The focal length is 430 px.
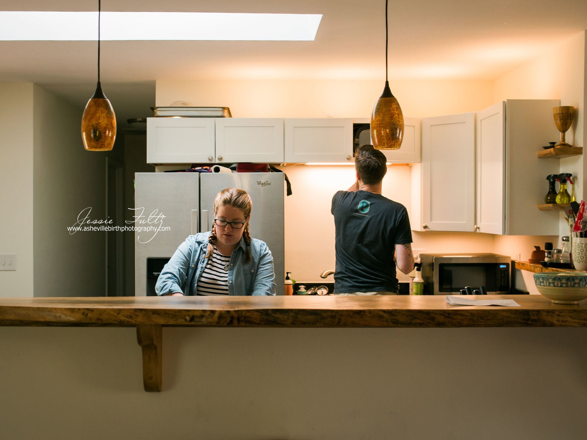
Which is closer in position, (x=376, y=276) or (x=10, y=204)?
(x=376, y=276)

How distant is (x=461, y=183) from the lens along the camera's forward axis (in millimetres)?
3095

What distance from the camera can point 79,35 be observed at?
2.50 meters

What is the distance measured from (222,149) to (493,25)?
1.81 m

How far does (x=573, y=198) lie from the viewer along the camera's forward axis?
2575 millimetres

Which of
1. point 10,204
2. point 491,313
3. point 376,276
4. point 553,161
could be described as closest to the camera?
point 491,313

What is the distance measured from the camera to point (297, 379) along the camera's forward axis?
132cm

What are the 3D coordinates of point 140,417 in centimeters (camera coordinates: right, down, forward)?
(-47, 61, 131)

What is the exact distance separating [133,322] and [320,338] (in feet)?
1.81

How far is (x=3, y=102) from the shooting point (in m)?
3.29

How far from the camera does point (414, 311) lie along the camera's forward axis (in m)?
1.14

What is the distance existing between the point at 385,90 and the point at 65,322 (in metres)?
1.31

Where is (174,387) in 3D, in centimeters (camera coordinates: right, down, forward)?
(-36, 52, 131)

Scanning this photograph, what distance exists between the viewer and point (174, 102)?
315 cm

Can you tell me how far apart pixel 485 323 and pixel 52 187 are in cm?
362

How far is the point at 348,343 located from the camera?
4.35ft

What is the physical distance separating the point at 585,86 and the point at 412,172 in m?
1.26

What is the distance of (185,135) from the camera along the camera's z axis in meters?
3.01

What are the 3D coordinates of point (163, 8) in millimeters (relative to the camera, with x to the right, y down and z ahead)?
(-640, -1045, 2108)

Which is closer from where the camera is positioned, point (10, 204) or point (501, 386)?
point (501, 386)

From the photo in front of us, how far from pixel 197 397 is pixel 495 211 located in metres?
2.29

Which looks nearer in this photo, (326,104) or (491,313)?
(491,313)

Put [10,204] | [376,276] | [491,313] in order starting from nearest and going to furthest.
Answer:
[491,313] → [376,276] → [10,204]
